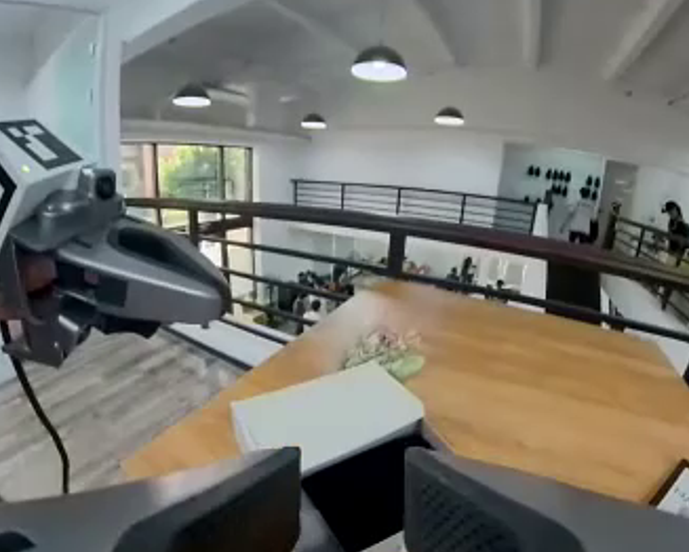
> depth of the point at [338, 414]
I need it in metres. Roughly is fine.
0.41 metres
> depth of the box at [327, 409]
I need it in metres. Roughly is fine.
0.42 metres
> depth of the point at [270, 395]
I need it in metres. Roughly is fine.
0.44 metres
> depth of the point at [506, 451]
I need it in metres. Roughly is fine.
0.42 metres
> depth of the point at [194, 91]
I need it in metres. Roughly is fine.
3.66 metres
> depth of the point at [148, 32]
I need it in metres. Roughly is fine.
1.60 metres
